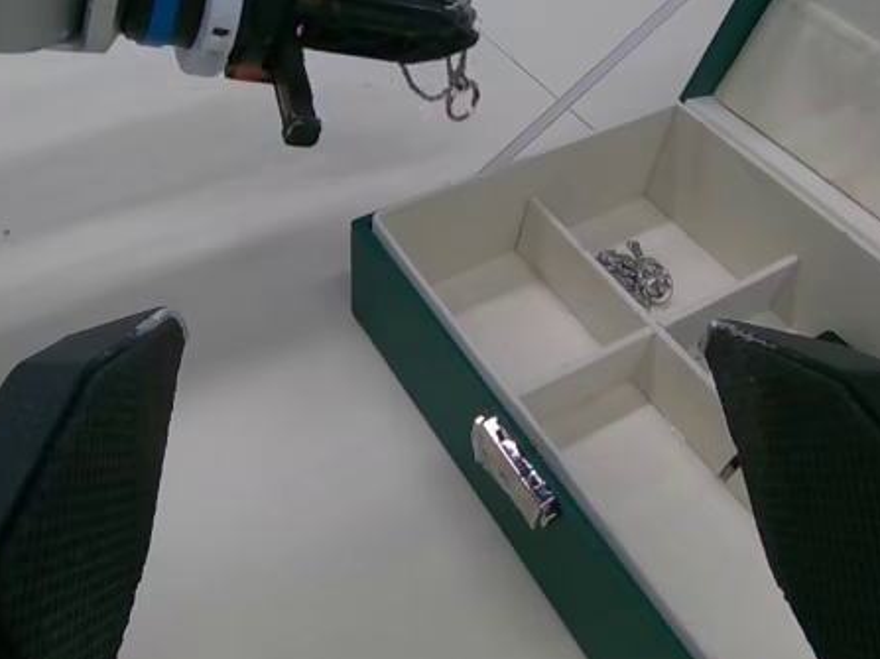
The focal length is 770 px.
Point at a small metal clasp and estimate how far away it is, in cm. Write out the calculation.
Location: (495, 447)
Edges: (473, 423), (552, 519)
Size in the image = sqrt((552 - 473)^2 + (519 - 423)^2) = 124 px
Physical size ≈ 3.7 cm
Distance = focal length * physical size / size in the image = 770 * 3.7 / 124 = 23.0 cm
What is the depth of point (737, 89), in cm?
34.2
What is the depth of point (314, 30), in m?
0.272
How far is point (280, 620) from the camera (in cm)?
24.8
